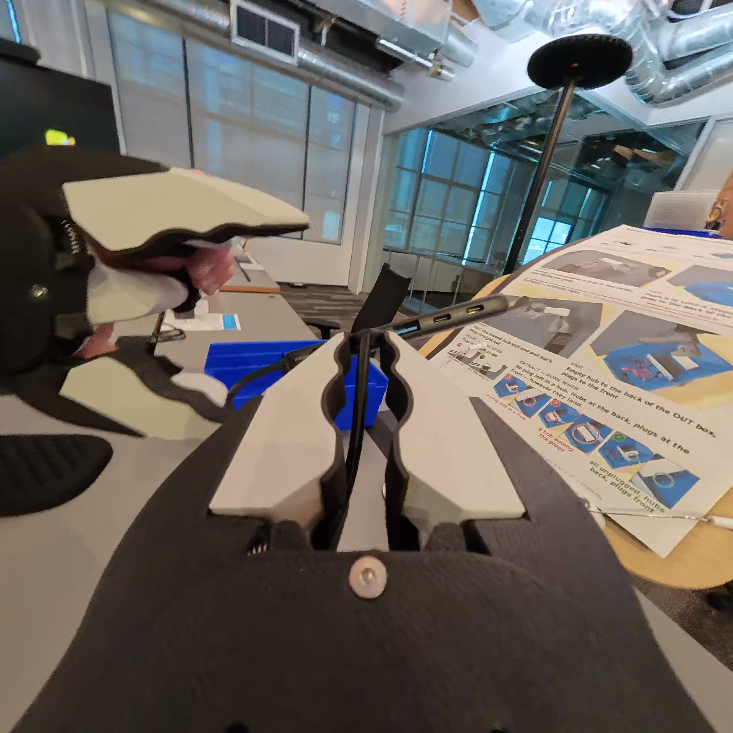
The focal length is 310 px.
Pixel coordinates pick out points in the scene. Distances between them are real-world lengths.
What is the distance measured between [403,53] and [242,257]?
8.624 feet

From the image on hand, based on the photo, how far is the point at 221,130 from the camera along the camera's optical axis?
4.07 meters

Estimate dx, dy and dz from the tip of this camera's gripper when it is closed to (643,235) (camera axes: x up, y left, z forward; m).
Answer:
(0.177, -0.405, 0.297)

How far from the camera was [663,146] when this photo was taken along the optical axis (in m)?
3.24

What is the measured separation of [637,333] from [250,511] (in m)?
0.38

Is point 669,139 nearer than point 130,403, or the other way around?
point 130,403

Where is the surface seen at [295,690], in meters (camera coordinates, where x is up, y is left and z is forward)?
(-0.041, 0.009, 0.039)

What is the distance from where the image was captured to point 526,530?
0.198 ft

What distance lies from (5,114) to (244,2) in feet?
7.82

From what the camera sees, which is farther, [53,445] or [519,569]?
[53,445]

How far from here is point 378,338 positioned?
14.1cm

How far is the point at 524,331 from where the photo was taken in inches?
14.68

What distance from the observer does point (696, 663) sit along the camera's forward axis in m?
0.31

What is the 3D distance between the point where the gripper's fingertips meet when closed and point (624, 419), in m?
0.25

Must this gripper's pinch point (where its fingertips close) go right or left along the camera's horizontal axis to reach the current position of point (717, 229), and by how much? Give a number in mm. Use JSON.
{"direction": "right", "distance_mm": 1212}

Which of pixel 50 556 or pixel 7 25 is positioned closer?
pixel 50 556

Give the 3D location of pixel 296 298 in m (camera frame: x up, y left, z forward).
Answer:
(0.999, 1.033, 4.533)

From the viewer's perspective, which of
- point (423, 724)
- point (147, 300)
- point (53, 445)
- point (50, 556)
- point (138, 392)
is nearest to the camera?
point (423, 724)

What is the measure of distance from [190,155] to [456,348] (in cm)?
515.5

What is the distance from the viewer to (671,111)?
2814 mm

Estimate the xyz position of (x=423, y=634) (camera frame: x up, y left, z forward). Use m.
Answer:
(-0.038, -0.008, 0.044)

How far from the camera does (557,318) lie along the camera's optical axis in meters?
0.36

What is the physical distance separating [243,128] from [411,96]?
227.8 cm

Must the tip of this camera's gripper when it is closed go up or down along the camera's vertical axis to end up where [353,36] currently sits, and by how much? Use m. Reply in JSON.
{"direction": "up", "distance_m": 4.018}

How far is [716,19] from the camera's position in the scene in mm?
2039

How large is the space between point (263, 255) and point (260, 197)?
17.421 ft

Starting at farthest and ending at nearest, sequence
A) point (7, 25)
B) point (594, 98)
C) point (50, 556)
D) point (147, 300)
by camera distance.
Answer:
point (7, 25), point (594, 98), point (50, 556), point (147, 300)
